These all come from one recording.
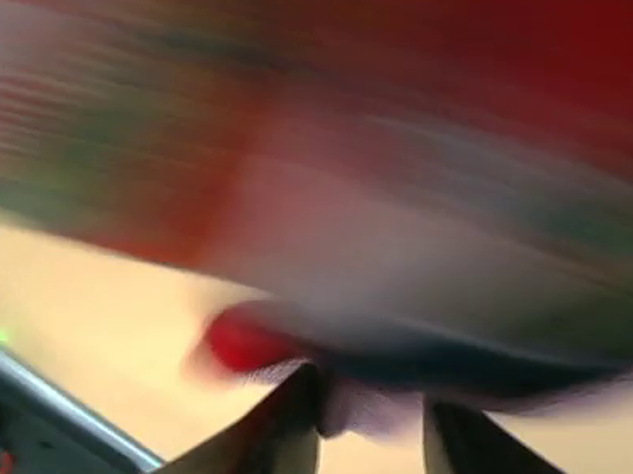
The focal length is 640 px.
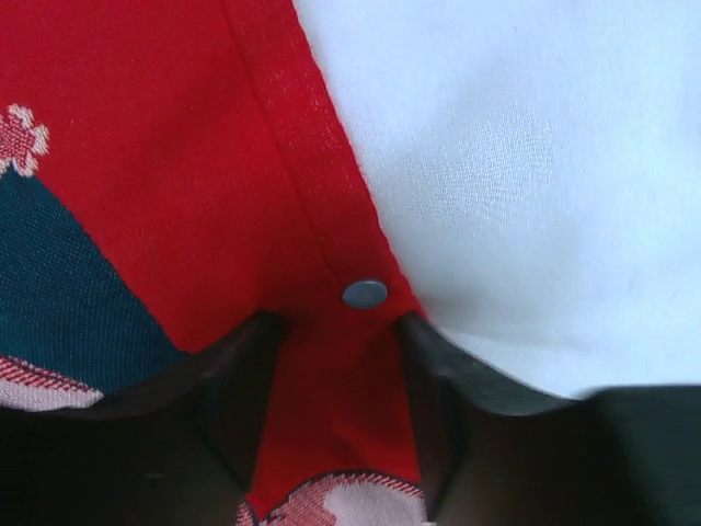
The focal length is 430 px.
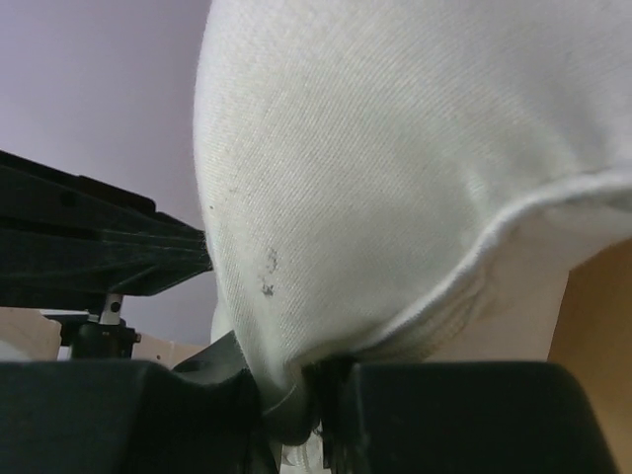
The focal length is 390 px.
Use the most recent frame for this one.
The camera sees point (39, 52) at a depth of 64.6 centimeters.
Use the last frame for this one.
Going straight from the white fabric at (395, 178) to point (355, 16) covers 2.7 centimeters.
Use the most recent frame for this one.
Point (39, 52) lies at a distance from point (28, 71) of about 3.8 centimeters.
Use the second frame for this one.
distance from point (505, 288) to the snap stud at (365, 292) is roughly 4.7 centimeters
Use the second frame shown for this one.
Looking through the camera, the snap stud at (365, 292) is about 14.0 centimeters away.
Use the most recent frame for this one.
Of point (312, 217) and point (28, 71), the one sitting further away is point (28, 71).
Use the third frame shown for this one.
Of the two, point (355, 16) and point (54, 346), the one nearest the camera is point (355, 16).
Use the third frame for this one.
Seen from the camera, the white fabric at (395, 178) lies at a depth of 7.0 centimeters.
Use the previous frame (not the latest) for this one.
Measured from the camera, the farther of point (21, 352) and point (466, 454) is point (21, 352).
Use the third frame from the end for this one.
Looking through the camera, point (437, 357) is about 13.4 centimeters away.
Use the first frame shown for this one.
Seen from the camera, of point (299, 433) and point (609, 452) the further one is point (609, 452).
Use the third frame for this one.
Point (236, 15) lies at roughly 6.8 centimeters from the camera.
